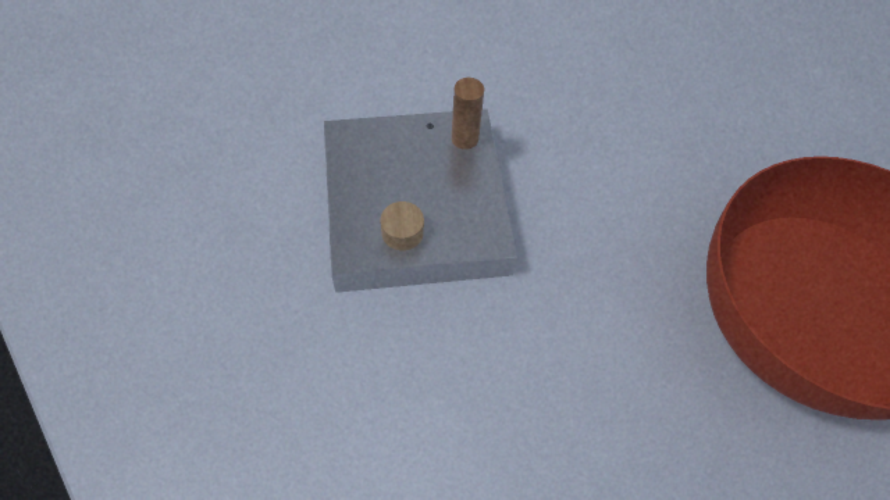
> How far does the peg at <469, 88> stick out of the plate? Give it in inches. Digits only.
1.5
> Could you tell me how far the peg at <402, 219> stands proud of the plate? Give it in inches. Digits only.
0.5
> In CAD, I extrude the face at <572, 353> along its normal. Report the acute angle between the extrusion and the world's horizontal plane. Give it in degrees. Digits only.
90
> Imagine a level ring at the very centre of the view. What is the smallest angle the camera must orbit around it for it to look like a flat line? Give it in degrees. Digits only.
60
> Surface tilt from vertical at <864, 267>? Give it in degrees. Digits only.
90
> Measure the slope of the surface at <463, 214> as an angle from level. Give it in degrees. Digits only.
0
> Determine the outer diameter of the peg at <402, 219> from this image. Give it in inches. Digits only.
0.8
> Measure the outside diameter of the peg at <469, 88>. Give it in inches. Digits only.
0.6
